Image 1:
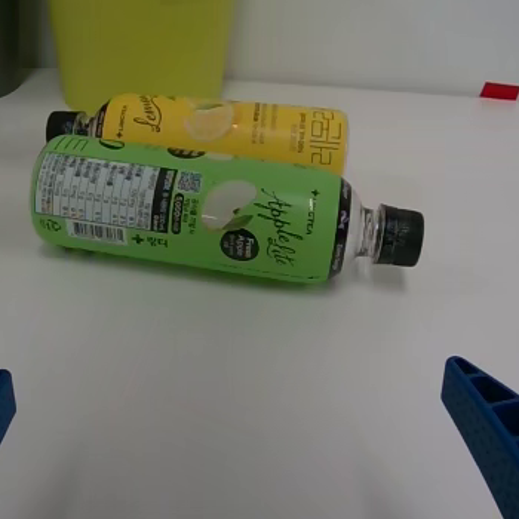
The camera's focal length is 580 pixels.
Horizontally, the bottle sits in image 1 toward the left.
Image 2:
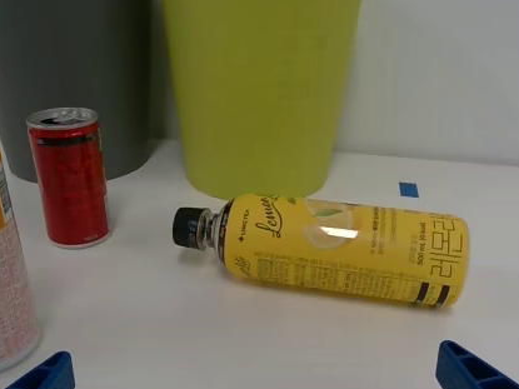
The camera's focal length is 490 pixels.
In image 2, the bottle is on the right.
